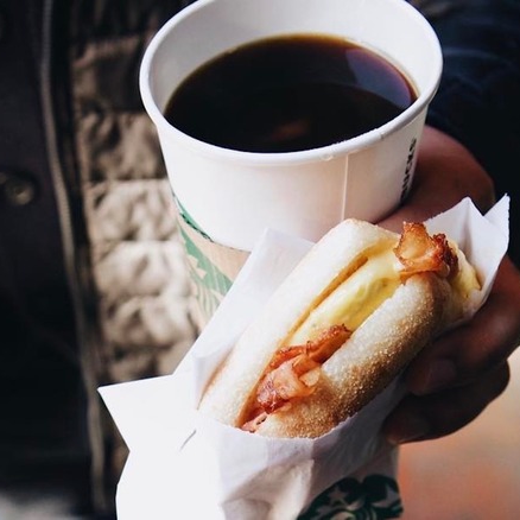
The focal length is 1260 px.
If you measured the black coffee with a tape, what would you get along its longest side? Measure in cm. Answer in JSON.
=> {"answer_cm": 7.7}
